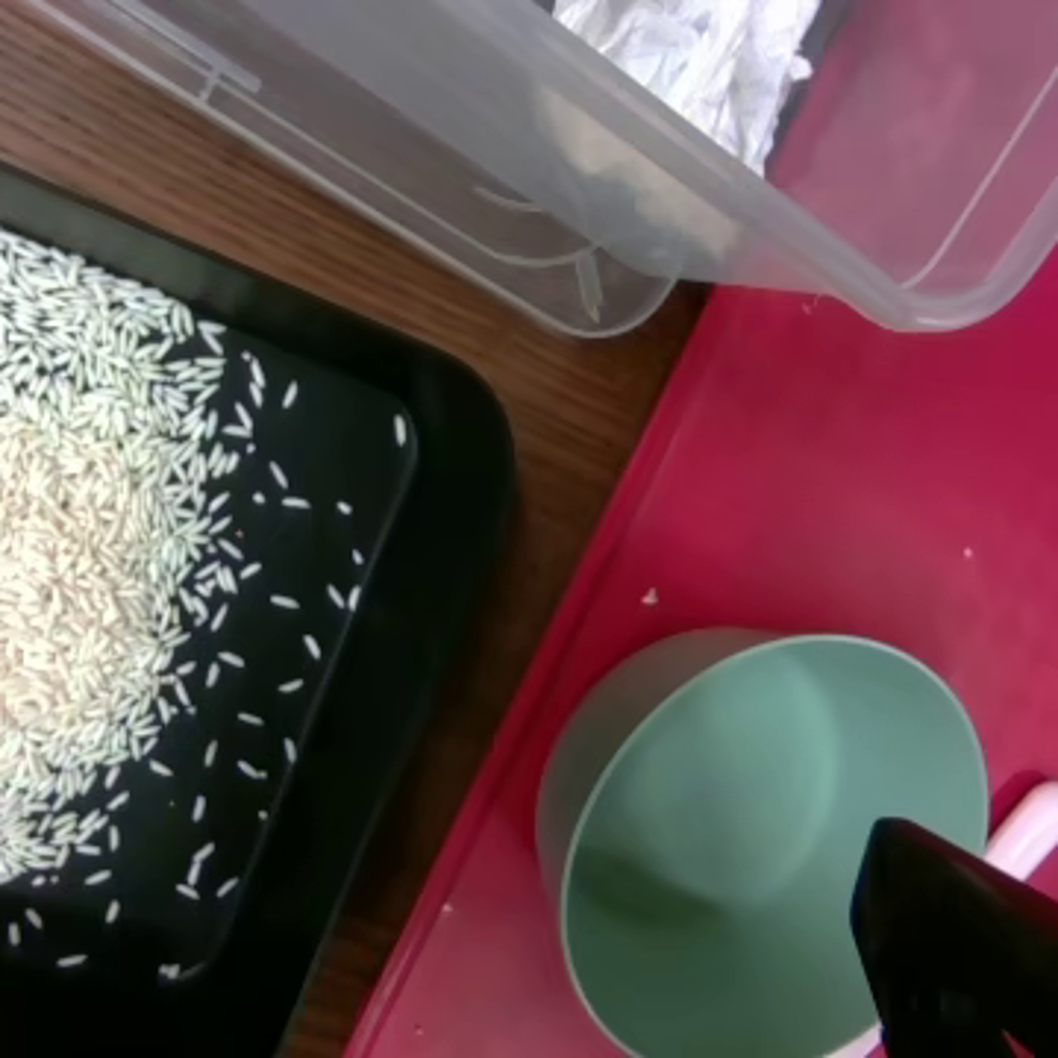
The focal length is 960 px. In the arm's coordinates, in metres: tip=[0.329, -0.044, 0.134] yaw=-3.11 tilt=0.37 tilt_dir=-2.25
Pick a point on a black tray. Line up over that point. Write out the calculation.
Black tray: pixel (430, 498)
Where the gripper would land: (251, 571)
Error right in the image ≈ 0.044 m
Error up in the image ≈ 0.018 m
Image right, in the arm's axes = (cos(yaw), sin(yaw)) = (cos(-3.11), sin(-3.11)) = (-1.000, -0.032)
Image up, in the arm's axes = (-sin(yaw), cos(yaw)) = (0.032, -1.000)
Move = error right × image right + error up × image up = 0.044 × (-1.000, -0.032) + 0.018 × (0.032, -1.000) = (-0.043, -0.019) m
New position = tip + move = (0.329, -0.044) + (-0.043, -0.019) = (0.286, -0.063) m
Distance to move = √((-0.043)² + (-0.019)²) = 0.047 m
Lined up before the move (within 0.02 m)? 0.047 ≥ 0.02, so no
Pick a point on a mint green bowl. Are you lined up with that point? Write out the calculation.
Mint green bowl: pixel (756, 739)
Where the gripper would land: (251, 571)
Error right in the image ≈ 0.144 m
Error up in the image ≈ -0.057 m
Image right, in the arm's axes = (cos(yaw), sin(yaw)) = (cos(-3.11), sin(-3.11)) = (-1.000, -0.032)
Image up, in the arm's axes = (-sin(yaw), cos(yaw)) = (0.032, -1.000)
Move = error right × image right + error up × image up = 0.144 × (-1.000, -0.032) + (-0.057) × (0.032, -1.000) = (-0.146, 0.052) m
New position = tip + move = (0.329, -0.044) + (-0.146, 0.052) = (0.183, 0.008) m
Distance to move = √((-0.146)² + 0.052²) = 0.155 m
Lined up (within 0.02 m)? 0.155 ≥ 0.02, so no
